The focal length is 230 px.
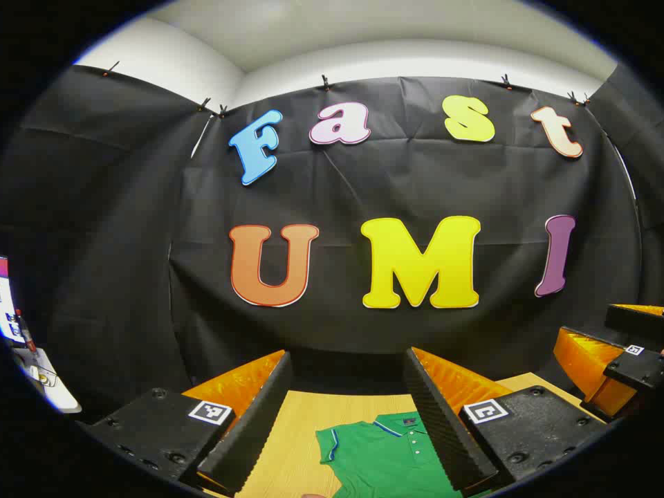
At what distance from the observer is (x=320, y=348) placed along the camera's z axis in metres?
0.560

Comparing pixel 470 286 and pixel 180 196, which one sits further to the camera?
pixel 180 196

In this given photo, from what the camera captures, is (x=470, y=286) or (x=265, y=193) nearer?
(x=470, y=286)

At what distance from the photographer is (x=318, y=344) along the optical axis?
0.562 m

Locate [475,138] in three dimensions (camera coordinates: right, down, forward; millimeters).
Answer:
(435, -392, 497)

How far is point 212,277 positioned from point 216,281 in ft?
0.071

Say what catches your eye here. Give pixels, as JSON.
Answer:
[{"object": "wooden table", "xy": [290, 429]}]

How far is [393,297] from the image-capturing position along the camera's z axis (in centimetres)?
54.7

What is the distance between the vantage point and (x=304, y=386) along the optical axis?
0.560m

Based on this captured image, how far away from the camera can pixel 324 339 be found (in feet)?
1.841

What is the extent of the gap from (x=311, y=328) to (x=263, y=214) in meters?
0.398

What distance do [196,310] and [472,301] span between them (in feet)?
2.791

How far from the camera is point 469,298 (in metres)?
0.503

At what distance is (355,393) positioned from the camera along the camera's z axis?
0.541 m

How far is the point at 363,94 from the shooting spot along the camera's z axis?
1.966 feet

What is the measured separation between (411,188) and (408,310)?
37.2 cm

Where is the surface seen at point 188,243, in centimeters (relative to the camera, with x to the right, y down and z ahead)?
(-48.6, -2.5, 63.8)
